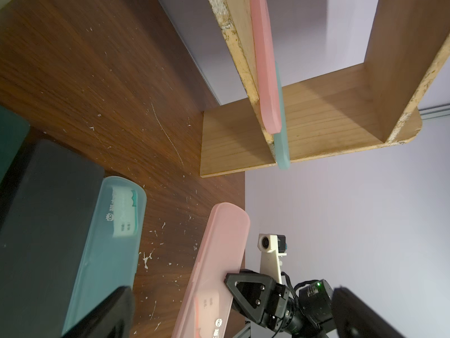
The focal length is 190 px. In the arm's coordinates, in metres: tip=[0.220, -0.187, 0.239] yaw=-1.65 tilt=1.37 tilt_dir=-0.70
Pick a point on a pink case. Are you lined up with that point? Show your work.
Pink case: at (203, 315)
Spot straight below the gripper: (7, 288)
Gap right in the image ≈ 0.173 m
Gap up in the image ≈ -0.033 m
Image right, in the arm's axes = (cos(yaw), sin(yaw)) = (cos(-1.65), sin(-1.65)) = (-0.079, -0.997)
Image up, in the arm's axes = (-sin(yaw), cos(yaw)) = (0.997, -0.079)
Move = gap right × image right + gap up × image up = 0.173 × (-0.079, -0.997) + (-0.033) × (0.997, -0.079) = (-0.047, -0.170) m
Target = tip + move = (0.220, -0.187) + (-0.047, -0.170) = (0.173, -0.357) m
Length of the move = √((-0.047)² + (-0.170)²) = 0.176 m
Lined up (within 0.02 m)? 0.176 ≥ 0.02, so no
